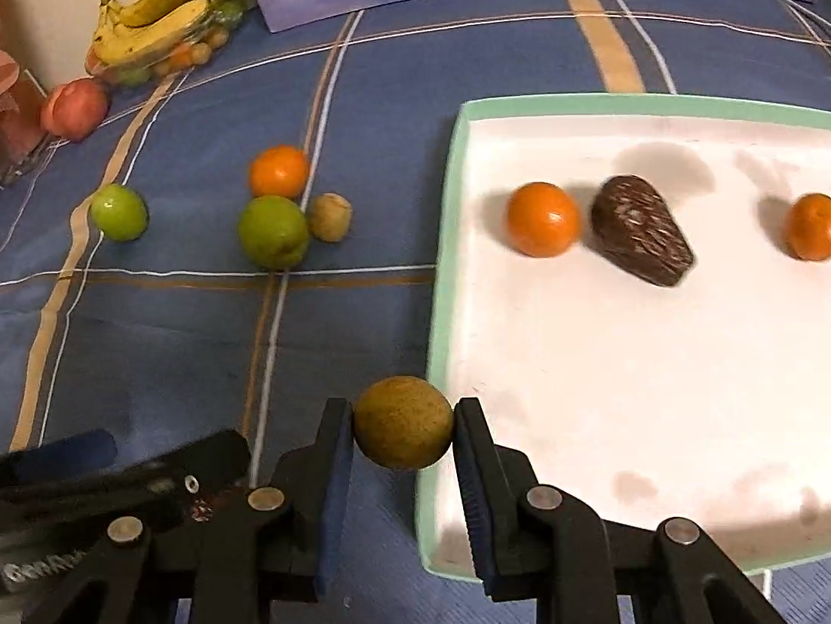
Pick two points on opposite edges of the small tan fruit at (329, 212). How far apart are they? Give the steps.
Actual span ~ 2.8 cm
Endpoints: (329, 192), (329, 243)
Span in the image = 243 - 192 = 51 px
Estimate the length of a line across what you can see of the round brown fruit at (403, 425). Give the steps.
Actual span ~ 2.4 cm
Endpoints: (401, 376), (405, 471)
Span in the image = sqrt((405 - 401)**2 + (471 - 376)**2) = 95 px
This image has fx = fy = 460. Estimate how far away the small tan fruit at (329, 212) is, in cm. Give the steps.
Depth = focal length * actual span / span in the image = 460 * 2.8 / 51 = 25.3 cm
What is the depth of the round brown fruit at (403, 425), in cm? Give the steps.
Depth = focal length * actual span / span in the image = 460 * 2.4 / 95 = 11.6 cm
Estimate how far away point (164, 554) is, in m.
0.07
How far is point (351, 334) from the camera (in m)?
0.23
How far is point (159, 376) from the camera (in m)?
0.25
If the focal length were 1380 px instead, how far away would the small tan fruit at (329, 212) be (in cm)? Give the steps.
Depth = focal length * actual span / span in the image = 1380 * 2.8 / 51 = 75.8 cm
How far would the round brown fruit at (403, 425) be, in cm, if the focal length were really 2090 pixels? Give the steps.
Depth = focal length * actual span / span in the image = 2090 * 2.4 / 95 = 52.8 cm
